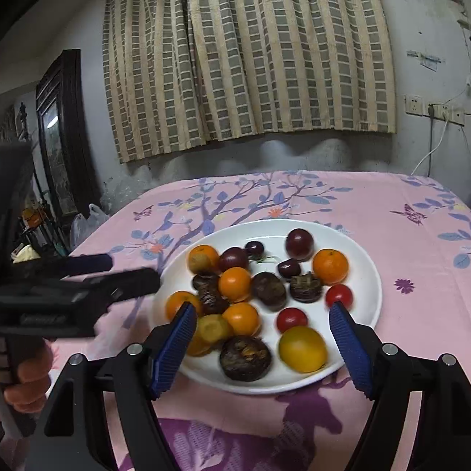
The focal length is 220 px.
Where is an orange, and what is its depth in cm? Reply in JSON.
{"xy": [329, 263], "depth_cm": 23.7}
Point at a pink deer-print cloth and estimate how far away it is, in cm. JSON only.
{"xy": [428, 244], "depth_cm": 27.4}
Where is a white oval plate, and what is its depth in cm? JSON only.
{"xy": [363, 280], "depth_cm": 22.1}
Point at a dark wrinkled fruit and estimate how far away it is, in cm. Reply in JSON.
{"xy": [245, 357], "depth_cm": 15.8}
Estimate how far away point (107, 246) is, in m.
0.403
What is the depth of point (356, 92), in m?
0.615
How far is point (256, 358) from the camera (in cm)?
15.8
